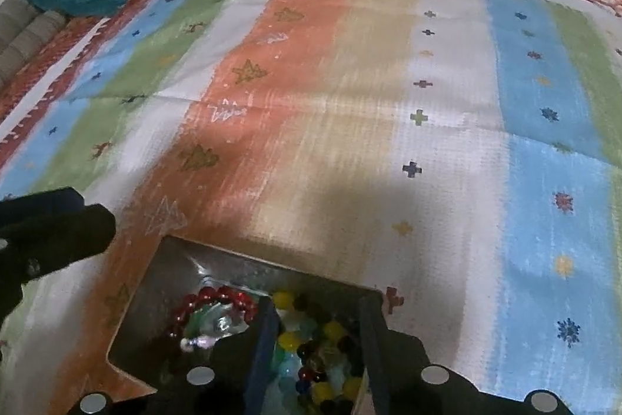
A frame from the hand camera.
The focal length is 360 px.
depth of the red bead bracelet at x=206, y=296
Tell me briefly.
The red bead bracelet at x=206, y=296 sits about 24.0 cm away.
